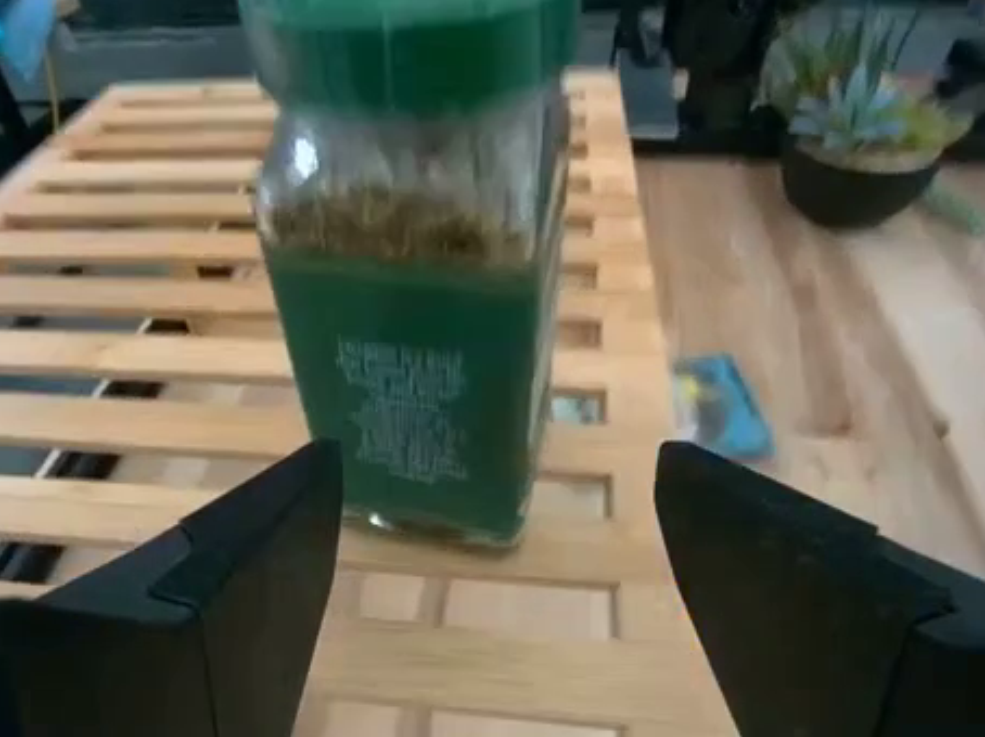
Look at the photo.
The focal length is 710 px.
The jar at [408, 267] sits 3.5 cm from the gripper's fingertips.
